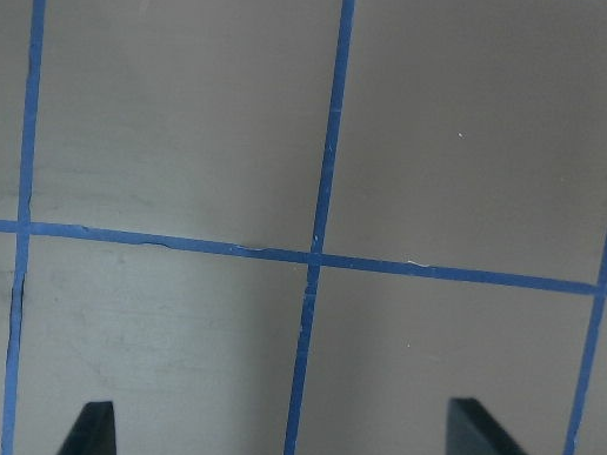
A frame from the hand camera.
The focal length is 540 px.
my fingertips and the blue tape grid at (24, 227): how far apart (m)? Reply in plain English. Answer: The blue tape grid at (24, 227) is 0.344 metres away.
